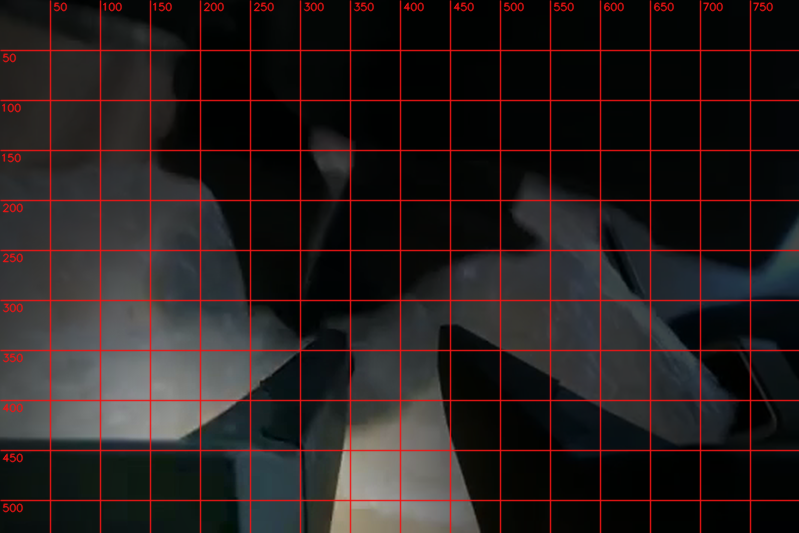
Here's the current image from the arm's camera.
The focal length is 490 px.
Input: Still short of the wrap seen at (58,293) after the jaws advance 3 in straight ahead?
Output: yes
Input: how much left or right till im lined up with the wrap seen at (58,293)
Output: 5.8 in left
